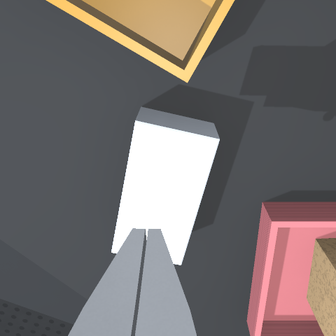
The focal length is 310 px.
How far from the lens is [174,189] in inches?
6.81

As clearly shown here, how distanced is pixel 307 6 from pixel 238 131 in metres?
0.074

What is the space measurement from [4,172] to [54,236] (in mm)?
56

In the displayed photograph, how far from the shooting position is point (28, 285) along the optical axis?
0.246 m

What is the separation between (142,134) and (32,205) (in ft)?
0.344

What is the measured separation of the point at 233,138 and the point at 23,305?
21.2 cm

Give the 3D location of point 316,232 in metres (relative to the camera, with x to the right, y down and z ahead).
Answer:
(0.102, 0.045, 0.215)

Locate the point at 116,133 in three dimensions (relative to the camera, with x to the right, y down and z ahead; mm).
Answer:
(-32, -21, 192)

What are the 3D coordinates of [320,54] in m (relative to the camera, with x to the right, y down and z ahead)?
(0.083, -0.062, 0.170)

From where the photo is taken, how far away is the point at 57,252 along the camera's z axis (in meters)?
0.231

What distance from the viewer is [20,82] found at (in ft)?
0.592

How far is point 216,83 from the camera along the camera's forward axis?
0.584ft

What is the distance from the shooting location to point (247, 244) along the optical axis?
0.737ft

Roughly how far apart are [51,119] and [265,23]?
0.131 meters

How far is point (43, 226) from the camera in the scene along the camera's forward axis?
222mm

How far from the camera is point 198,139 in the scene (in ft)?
0.527

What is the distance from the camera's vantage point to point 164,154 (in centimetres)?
16.4
